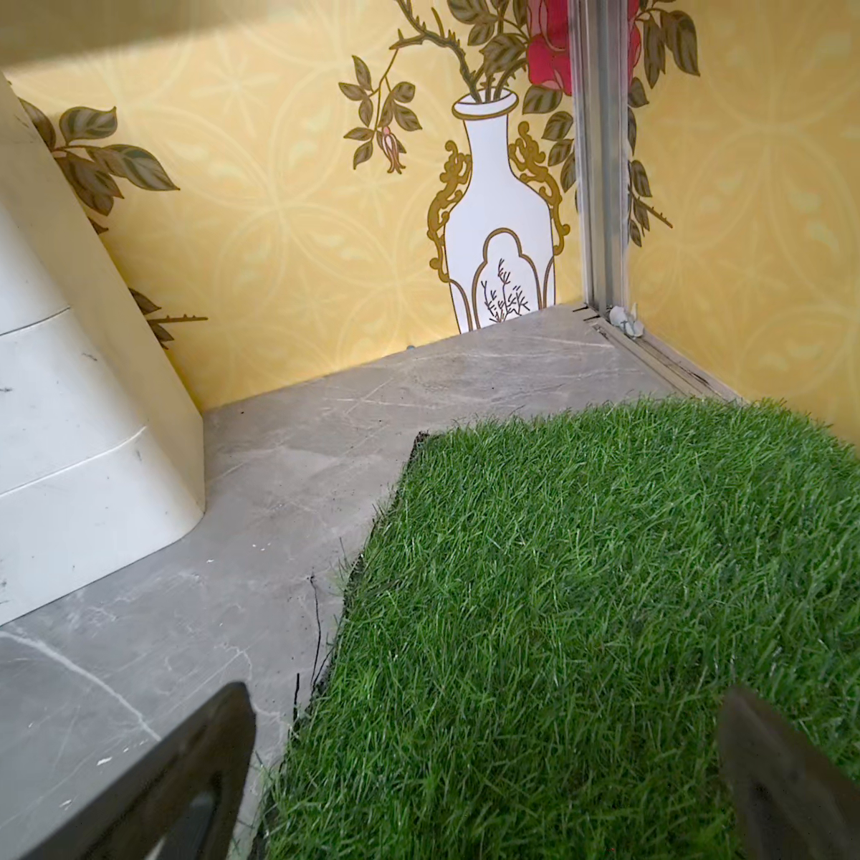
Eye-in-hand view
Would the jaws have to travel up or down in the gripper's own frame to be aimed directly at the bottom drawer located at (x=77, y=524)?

down

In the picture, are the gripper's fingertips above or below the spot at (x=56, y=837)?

above

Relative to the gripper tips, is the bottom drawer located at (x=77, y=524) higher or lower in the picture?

higher

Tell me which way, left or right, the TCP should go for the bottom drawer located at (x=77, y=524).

left

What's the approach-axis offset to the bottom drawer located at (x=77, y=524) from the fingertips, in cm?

18.0

